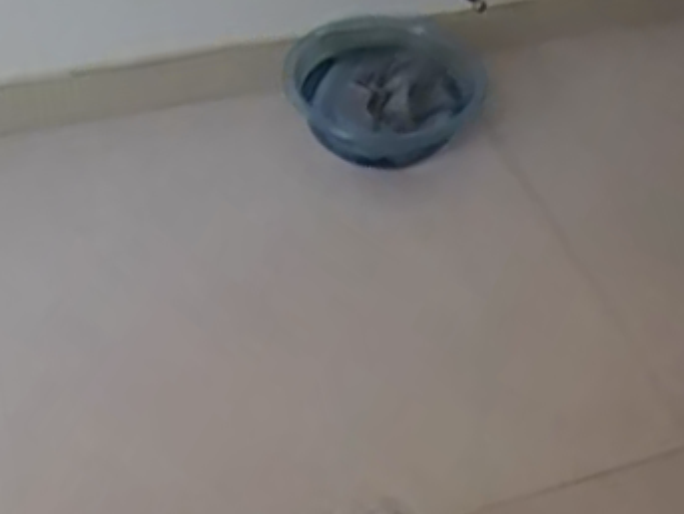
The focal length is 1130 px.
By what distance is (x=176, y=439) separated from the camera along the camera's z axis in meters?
1.28

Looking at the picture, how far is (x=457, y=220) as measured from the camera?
1.54 meters

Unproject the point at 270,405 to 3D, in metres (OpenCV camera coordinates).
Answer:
(-0.082, 0.171, 1.312)

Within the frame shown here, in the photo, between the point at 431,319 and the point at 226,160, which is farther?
the point at 226,160

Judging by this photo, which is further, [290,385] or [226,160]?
[226,160]

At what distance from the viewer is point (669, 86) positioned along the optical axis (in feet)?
5.75

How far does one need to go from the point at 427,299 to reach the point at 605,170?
0.33 metres

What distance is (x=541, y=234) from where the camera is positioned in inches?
59.93

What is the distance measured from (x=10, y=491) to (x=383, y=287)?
0.53m

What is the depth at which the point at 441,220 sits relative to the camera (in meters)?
1.54

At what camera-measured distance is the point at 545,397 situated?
1.42 metres

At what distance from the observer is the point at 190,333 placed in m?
1.36

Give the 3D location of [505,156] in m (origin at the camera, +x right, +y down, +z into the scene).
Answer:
(0.242, -0.149, 1.662)

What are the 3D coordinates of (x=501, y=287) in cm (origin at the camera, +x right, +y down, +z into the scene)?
(21.2, 4.1, 149.7)

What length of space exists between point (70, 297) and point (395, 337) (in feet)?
1.34

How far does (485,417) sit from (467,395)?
0.04 metres

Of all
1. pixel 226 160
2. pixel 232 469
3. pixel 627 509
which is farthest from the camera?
pixel 226 160

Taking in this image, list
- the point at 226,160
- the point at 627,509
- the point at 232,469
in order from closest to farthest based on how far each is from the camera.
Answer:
the point at 232,469 → the point at 627,509 → the point at 226,160

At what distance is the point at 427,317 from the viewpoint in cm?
147.7

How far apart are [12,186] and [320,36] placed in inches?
19.44

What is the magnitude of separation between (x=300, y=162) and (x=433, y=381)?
386mm

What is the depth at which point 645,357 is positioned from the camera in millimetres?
1432

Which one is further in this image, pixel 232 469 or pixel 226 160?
pixel 226 160
